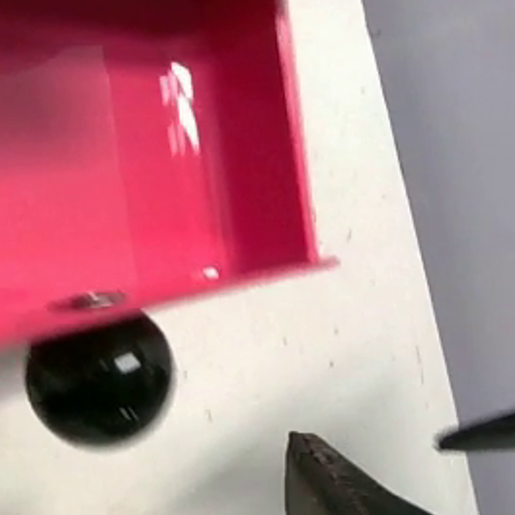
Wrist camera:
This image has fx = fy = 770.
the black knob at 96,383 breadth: 3 cm.
